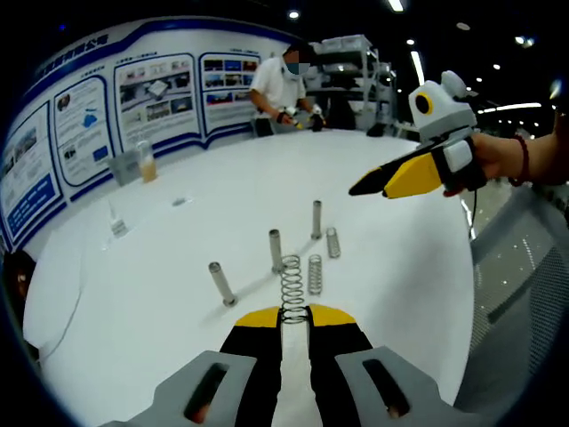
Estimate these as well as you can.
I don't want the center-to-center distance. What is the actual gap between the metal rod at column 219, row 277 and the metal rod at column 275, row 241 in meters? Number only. 0.058
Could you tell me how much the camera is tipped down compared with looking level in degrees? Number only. 31
